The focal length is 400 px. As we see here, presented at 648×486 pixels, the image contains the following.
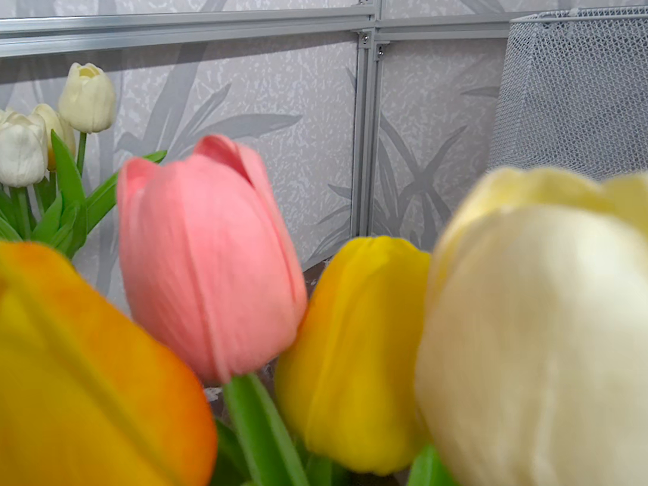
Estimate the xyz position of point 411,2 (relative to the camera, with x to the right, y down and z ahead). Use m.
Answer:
(0.137, -0.369, 0.672)

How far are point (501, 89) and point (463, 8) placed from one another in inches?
5.67

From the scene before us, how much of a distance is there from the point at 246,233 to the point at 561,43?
1.986 ft

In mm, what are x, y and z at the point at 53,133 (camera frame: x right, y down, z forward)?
(-190, -72, 256)

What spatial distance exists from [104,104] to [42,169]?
0.195 feet

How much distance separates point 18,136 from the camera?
22.7cm

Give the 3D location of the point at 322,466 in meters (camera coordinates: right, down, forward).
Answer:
(-0.001, 0.040, 0.079)

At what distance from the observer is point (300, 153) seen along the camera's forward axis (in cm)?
69.8

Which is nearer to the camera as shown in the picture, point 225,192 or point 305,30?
point 225,192

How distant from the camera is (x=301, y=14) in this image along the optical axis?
0.566 metres

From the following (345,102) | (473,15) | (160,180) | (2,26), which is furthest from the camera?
(345,102)

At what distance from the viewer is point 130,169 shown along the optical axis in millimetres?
74

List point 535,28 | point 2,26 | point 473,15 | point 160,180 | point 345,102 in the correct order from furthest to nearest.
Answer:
point 345,102
point 473,15
point 535,28
point 2,26
point 160,180

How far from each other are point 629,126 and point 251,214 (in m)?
0.607

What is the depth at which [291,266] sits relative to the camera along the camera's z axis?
0.252ft

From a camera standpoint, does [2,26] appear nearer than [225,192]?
No

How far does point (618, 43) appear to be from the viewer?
1.675ft

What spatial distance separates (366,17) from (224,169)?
69.8cm

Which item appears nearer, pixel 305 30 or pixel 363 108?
pixel 305 30

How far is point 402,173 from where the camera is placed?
786 mm

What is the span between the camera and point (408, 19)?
656 millimetres

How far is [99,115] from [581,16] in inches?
21.86

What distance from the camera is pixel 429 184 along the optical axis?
0.758 metres
